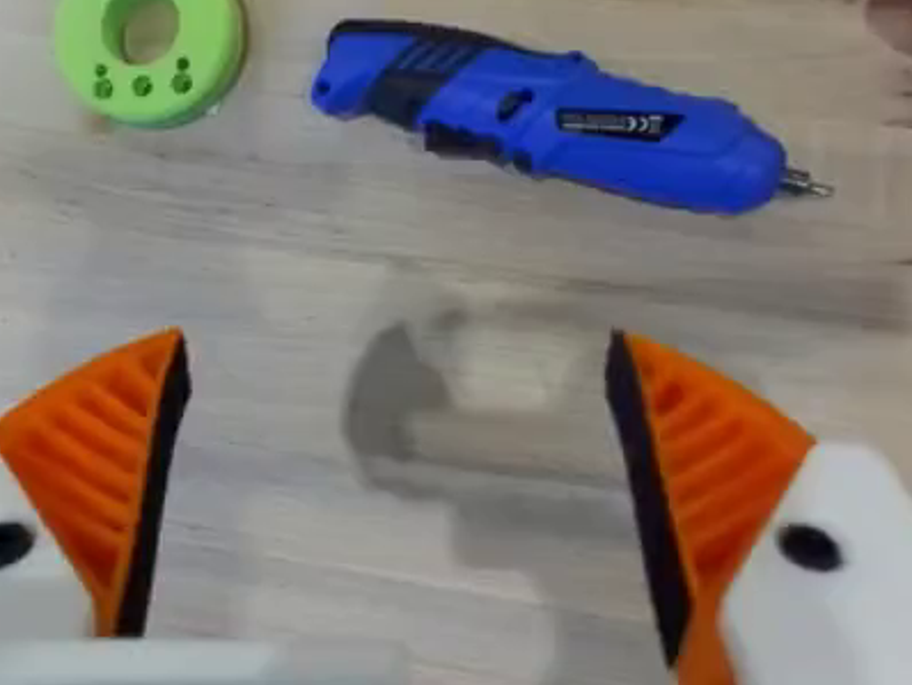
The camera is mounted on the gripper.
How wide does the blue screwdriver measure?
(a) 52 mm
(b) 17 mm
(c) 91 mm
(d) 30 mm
(a)
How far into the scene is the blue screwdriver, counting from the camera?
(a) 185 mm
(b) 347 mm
(b)
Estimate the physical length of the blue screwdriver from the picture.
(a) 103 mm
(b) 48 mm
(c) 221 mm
(c)
